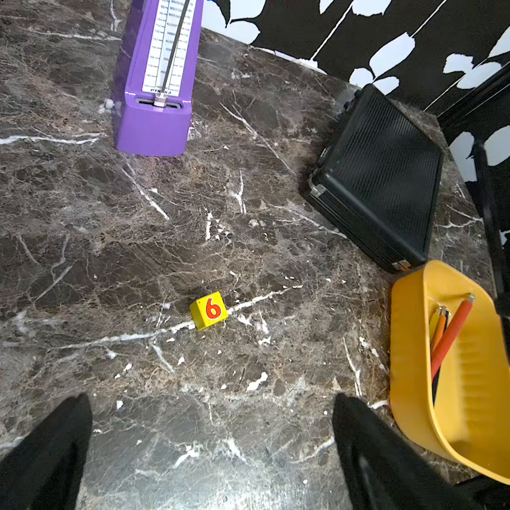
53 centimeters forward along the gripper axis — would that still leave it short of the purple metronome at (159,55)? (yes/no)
No.
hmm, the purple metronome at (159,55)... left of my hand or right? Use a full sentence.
To grasp the purple metronome at (159,55), the jaws have to slide left.
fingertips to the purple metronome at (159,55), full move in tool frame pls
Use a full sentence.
In the end effector's own frame, reaching the purple metronome at (159,55) takes a move of 5.8 centimeters to the left, 12.0 centimeters up and 27.6 centimeters forward.
